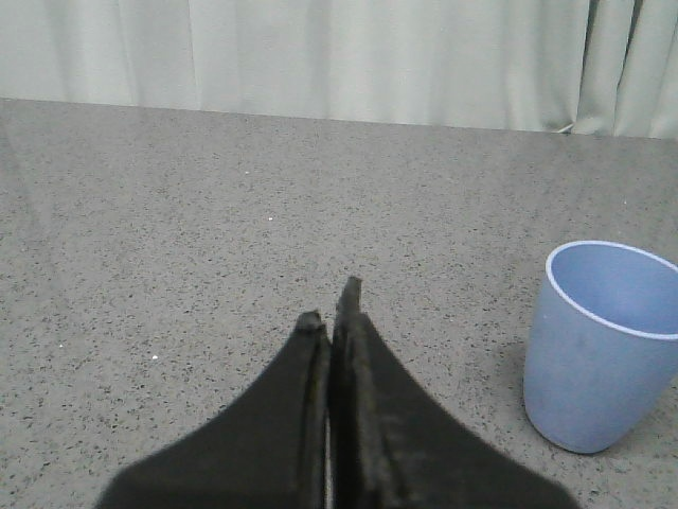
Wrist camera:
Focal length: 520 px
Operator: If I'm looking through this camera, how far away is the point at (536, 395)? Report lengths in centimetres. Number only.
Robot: 30.3
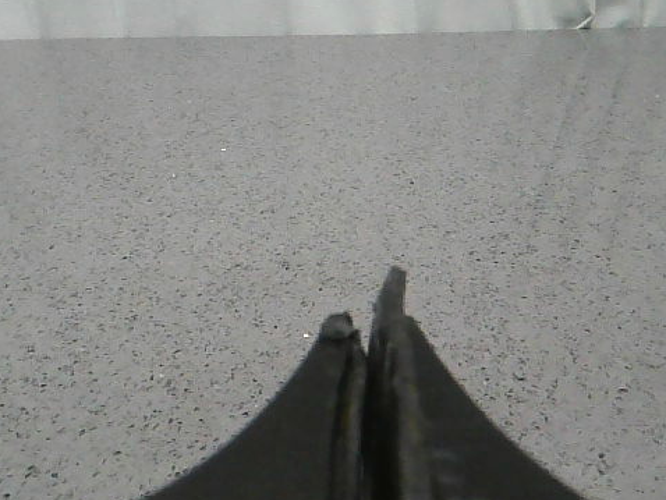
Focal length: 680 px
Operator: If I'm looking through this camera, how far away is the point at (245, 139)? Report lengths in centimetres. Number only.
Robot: 54.6
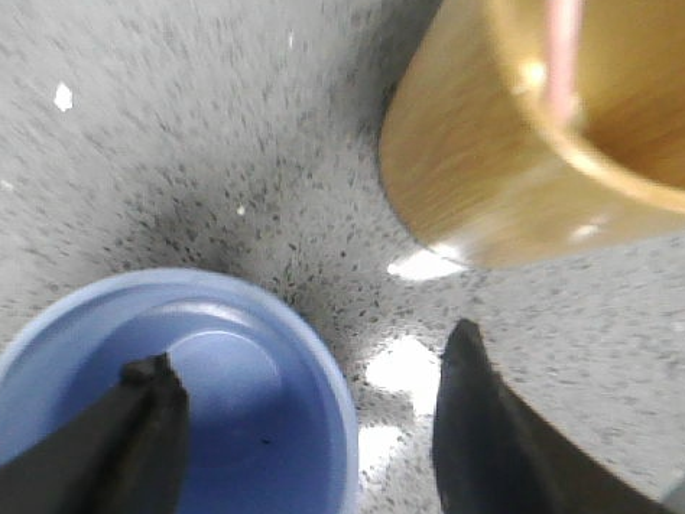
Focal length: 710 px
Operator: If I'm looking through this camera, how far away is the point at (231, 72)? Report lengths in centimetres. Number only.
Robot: 25.1
